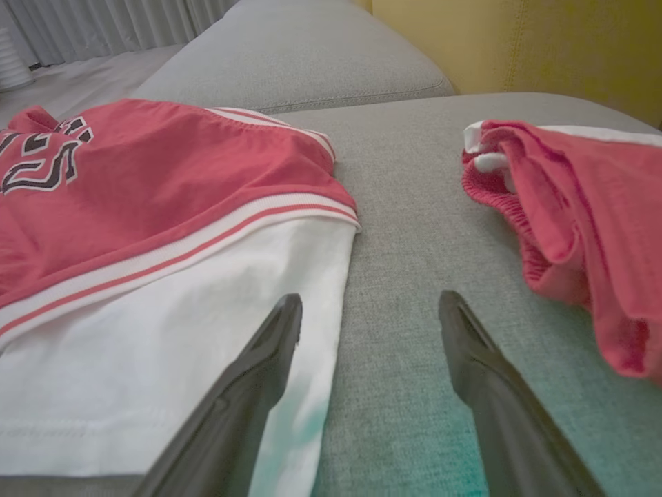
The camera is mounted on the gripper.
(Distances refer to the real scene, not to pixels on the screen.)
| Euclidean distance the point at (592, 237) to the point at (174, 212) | 17.9 cm |
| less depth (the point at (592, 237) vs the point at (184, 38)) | the point at (592, 237) |
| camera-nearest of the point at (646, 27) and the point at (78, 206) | the point at (78, 206) |
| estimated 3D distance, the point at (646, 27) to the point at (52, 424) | 67.6 cm |
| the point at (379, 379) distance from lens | 11.7 cm |
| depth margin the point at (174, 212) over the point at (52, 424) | 6.0 cm |
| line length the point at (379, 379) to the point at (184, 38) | 372.3 cm |
